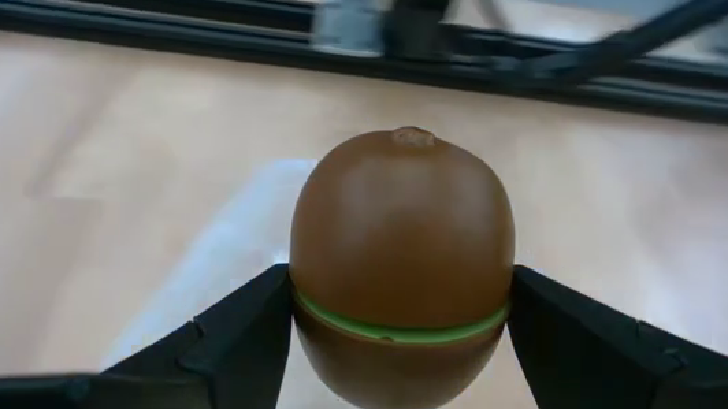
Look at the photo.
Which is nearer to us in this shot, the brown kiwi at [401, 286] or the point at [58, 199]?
brown kiwi at [401, 286]
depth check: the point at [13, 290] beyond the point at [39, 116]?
no
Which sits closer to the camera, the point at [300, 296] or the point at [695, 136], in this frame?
point at [300, 296]
